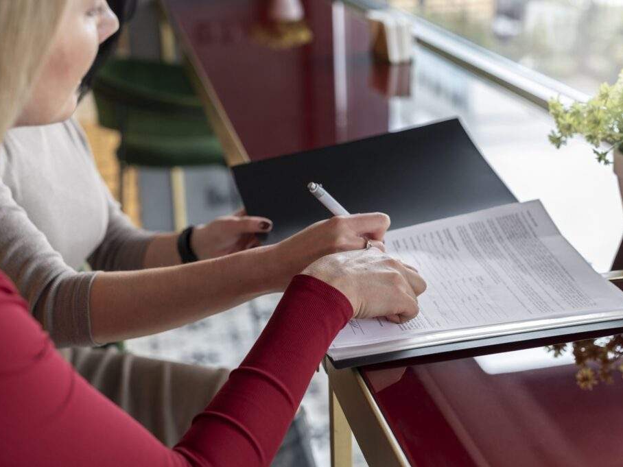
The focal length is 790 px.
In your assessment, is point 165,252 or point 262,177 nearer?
point 262,177

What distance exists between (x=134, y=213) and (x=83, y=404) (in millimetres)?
2652

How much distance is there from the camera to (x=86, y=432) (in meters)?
0.60

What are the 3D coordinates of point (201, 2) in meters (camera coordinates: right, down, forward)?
(-0.40, -0.84, 2.87)

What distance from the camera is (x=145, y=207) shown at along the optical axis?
3.07 metres

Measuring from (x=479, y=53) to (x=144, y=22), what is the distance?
1632 millimetres

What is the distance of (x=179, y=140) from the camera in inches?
90.0

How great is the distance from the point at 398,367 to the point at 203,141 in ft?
5.30

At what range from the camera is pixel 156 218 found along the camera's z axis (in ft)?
10.1

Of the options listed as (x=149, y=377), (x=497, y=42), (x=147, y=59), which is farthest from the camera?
(x=147, y=59)

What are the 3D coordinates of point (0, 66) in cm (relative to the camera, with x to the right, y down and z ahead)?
(-23, -13, 59)

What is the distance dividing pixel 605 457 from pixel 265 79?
152cm

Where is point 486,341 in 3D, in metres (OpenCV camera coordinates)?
(0.16, 0.10, 0.74)

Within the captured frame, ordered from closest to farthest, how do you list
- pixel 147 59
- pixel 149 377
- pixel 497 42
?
pixel 149 377, pixel 497 42, pixel 147 59

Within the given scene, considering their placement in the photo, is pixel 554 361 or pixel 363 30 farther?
pixel 363 30

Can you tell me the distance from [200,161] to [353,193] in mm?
1262

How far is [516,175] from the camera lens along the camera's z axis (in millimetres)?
1278

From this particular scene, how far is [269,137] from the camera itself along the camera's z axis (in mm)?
1544

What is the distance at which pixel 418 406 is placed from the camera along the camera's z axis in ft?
2.21

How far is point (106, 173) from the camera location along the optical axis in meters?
3.61

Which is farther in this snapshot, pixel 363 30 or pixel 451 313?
pixel 363 30

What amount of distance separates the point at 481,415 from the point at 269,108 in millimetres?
1181

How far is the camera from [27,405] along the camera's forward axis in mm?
575
